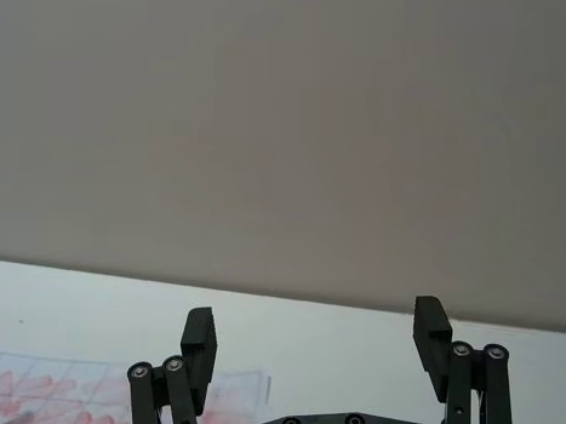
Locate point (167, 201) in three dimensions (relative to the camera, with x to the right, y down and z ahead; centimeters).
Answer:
(-11.2, -1.0, 47.2)

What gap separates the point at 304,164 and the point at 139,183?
0.562 ft

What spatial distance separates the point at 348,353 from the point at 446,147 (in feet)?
0.619

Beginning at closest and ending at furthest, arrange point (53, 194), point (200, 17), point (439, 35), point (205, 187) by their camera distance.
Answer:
point (439, 35)
point (200, 17)
point (205, 187)
point (53, 194)

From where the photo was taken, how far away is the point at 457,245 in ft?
1.311

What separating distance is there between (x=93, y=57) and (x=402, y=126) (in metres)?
0.276

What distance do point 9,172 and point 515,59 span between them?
49.7 cm

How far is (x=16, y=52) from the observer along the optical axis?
445mm

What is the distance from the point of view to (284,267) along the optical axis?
46.3 centimetres

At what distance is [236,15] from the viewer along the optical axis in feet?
1.204

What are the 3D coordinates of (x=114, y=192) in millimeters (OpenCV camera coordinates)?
(-169, -20, 485)

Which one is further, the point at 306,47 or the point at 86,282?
the point at 86,282

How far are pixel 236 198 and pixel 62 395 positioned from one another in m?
0.211

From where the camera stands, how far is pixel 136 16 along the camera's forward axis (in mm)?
393

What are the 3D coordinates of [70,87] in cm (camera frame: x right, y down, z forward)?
(-19.7, -11.6, 44.6)

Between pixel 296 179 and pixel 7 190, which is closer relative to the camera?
pixel 296 179

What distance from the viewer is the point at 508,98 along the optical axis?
0.335m

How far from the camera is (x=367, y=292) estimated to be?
44.8 cm

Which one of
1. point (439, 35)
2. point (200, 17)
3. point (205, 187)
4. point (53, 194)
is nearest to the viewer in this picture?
point (439, 35)

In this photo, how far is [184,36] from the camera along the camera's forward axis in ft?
1.274

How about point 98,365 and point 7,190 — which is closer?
point 98,365

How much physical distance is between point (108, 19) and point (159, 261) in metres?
0.240

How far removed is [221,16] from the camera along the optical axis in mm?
371
